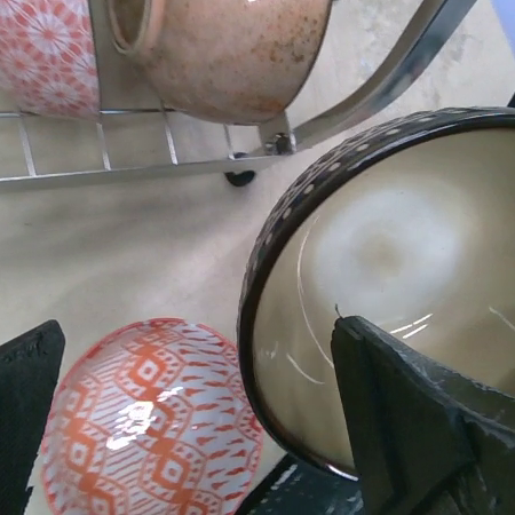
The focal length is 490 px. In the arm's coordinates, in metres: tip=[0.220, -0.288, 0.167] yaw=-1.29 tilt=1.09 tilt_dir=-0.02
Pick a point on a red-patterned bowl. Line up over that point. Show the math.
Red-patterned bowl: pixel (7, 12)
Going straight down, the gripper lands at: (82, 329)
Error right in the picture ~ -0.062 m
Error up in the picture ~ 0.104 m
Picture right, in the arm's axes = (cos(yaw), sin(yaw)) = (cos(-1.29), sin(-1.29)) = (0.277, -0.961)
Picture up, in the arm's axes = (-sin(yaw), cos(yaw)) = (0.961, 0.277)
Move = error right * picture right + error up * picture up = -0.062 * (0.277, -0.961) + 0.104 * (0.961, 0.277) = (0.083, 0.088) m
Target = tip + move = (0.220, -0.288) + (0.083, 0.088) = (0.303, -0.200) m
Distance to move = sqrt(0.083**2 + 0.088**2) = 0.121 m
Already lined up (within 0.02 m)? 0.121 >= 0.02, so no
